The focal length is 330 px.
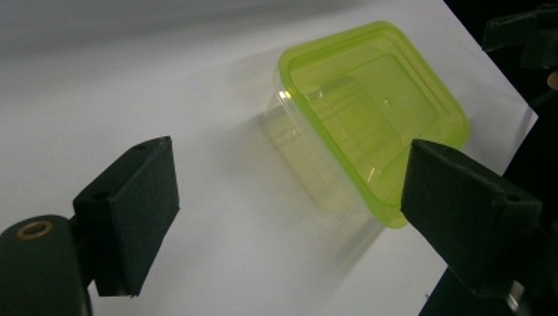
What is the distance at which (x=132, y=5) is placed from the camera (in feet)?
0.673

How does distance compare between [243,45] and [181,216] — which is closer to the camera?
[181,216]

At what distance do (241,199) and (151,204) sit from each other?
0.099 m

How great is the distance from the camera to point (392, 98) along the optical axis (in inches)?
9.50

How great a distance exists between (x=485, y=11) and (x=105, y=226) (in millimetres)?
648

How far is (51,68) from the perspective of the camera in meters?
0.162

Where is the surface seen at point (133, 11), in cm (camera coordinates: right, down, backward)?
(-9.2, -9.3, -20.4)

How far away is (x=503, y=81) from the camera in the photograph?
19.50 inches

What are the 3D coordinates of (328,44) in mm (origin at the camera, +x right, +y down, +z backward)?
(30, -70, -201)

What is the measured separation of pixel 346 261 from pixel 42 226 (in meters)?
0.171

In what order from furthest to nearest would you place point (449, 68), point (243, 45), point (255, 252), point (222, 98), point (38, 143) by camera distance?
point (449, 68) > point (243, 45) > point (222, 98) > point (255, 252) > point (38, 143)

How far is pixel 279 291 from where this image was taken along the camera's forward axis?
17.1 cm

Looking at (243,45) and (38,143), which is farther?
(243,45)

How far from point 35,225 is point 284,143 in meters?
0.165

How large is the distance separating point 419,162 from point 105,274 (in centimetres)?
9.1

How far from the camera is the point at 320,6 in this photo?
32.0 cm

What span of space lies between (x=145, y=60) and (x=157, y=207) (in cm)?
13.3

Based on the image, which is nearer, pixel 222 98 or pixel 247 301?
pixel 247 301

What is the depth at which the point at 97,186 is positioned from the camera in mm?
73

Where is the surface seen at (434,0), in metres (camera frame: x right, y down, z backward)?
(0.232, -0.235, -0.496)

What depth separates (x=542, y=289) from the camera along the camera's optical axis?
6.8 centimetres

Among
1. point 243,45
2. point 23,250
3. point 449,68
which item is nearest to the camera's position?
point 23,250

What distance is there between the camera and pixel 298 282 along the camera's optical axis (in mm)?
179
